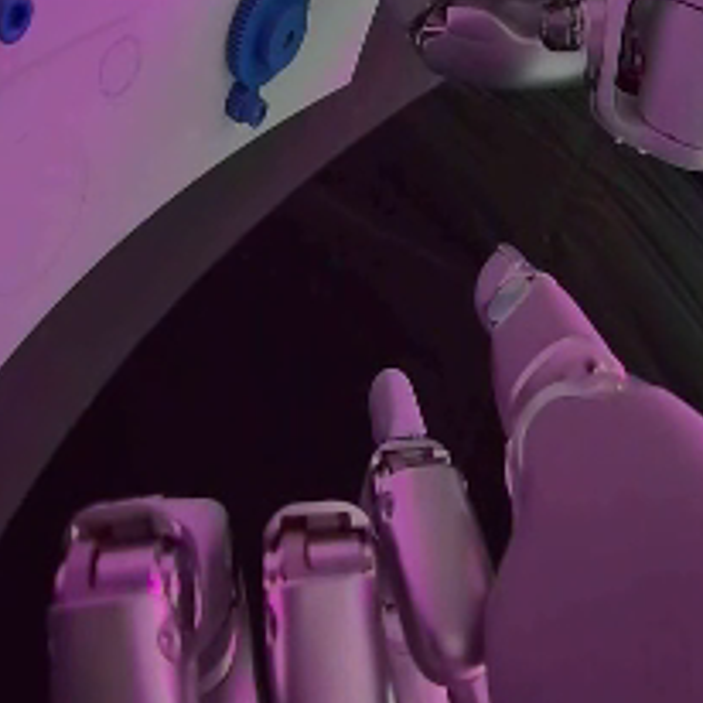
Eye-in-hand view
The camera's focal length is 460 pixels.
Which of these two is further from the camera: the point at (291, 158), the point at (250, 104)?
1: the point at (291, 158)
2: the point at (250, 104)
1
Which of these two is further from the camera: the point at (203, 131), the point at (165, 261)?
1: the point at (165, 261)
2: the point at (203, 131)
1
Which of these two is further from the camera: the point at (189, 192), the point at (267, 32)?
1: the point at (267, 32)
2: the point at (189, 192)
2
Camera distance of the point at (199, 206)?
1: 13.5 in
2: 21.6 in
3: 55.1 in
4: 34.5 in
1
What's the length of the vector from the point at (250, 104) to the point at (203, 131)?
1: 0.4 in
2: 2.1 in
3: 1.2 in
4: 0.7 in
3
